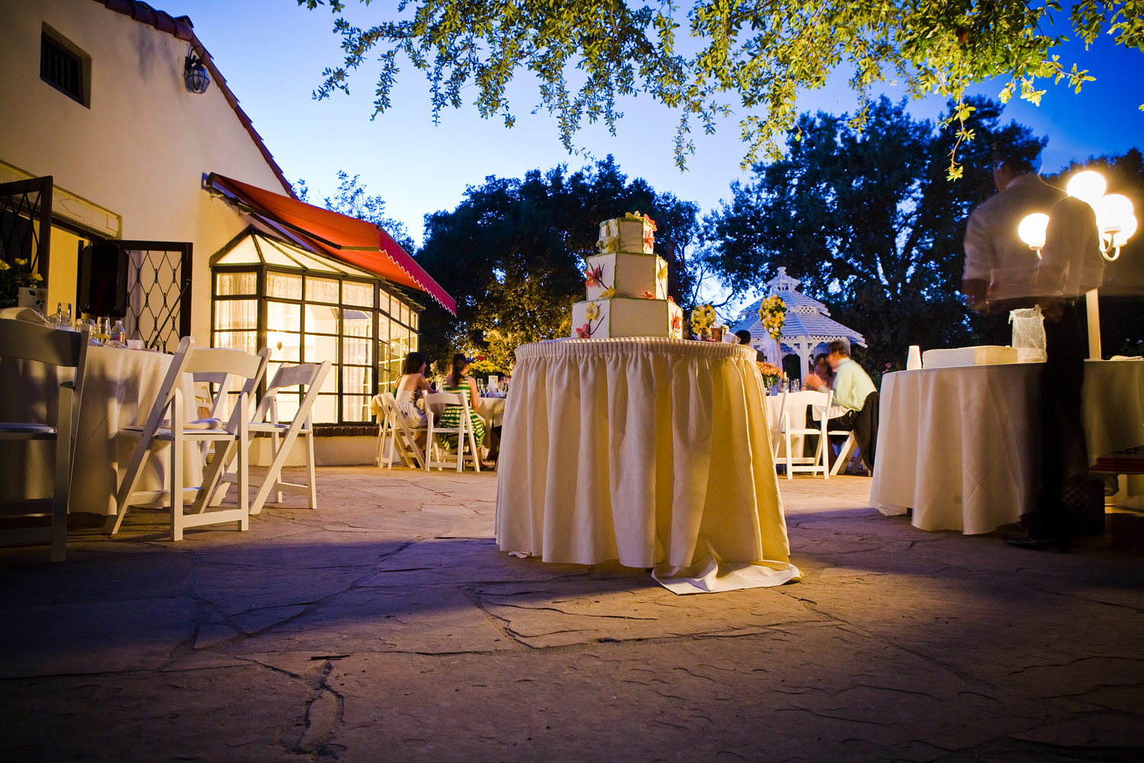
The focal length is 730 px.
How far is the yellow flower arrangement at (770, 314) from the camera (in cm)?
634.8
